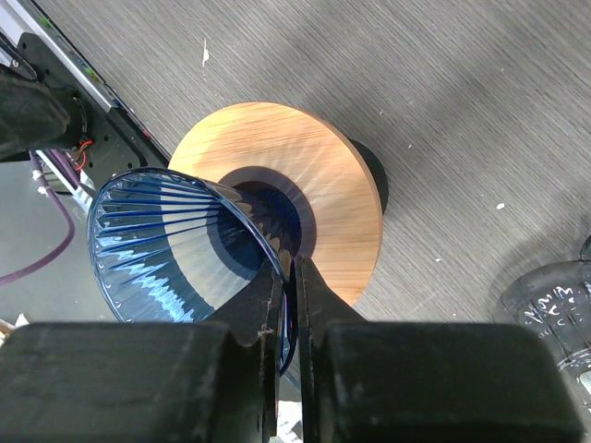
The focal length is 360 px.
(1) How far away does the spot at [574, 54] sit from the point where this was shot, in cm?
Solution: Estimated at 23.0 cm.
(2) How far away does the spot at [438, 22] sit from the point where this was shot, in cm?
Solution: Estimated at 25.3 cm.
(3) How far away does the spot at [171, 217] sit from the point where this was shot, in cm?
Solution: Estimated at 15.6 cm.
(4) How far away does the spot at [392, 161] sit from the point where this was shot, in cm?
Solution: Estimated at 28.8 cm.
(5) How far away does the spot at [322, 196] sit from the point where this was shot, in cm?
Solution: Estimated at 16.4 cm.
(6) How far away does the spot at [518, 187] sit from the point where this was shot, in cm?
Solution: Estimated at 26.0 cm.
